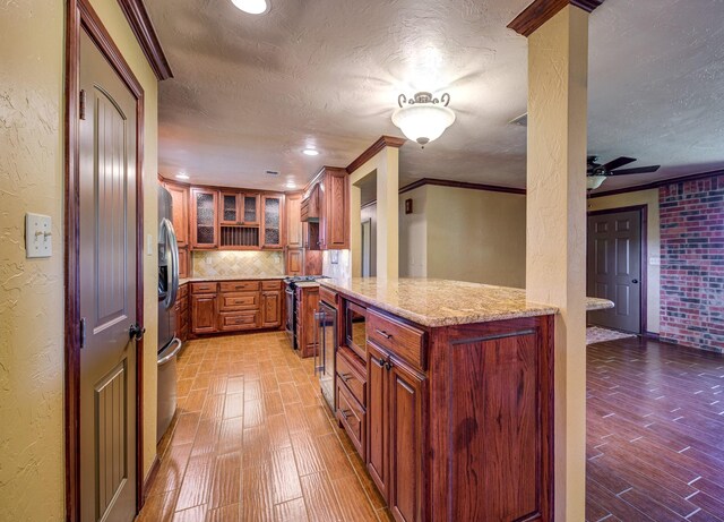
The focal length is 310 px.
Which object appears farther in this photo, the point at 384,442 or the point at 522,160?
the point at 522,160

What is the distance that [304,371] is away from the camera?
132 inches

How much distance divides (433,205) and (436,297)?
10.7 ft

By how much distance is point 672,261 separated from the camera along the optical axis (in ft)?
15.1

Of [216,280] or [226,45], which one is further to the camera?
[216,280]

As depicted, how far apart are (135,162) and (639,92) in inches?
125

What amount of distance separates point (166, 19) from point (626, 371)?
4.87m

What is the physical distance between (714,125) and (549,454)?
3.29m

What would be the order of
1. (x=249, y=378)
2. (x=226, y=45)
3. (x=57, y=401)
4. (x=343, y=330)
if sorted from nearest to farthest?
(x=57, y=401) < (x=226, y=45) < (x=343, y=330) < (x=249, y=378)

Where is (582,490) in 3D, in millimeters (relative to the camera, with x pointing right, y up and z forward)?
(973, -1015, 1368)

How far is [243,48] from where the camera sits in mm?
1685

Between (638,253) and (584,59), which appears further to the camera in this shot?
(638,253)

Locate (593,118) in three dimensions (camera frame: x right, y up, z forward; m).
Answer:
(1.93, 1.19, 2.59)

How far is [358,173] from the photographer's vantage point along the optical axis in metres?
3.69

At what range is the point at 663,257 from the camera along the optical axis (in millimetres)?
4715

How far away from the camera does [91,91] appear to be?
1.11m

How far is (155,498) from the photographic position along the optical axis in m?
1.59

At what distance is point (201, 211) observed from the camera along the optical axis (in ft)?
16.2

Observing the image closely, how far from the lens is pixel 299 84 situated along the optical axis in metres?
2.04

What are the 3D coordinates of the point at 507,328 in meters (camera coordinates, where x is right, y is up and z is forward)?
(0.60, -0.28, 1.27)

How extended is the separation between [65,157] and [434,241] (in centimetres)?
420

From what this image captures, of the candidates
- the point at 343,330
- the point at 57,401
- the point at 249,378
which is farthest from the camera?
the point at 249,378

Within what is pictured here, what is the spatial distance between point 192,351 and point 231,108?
311 cm
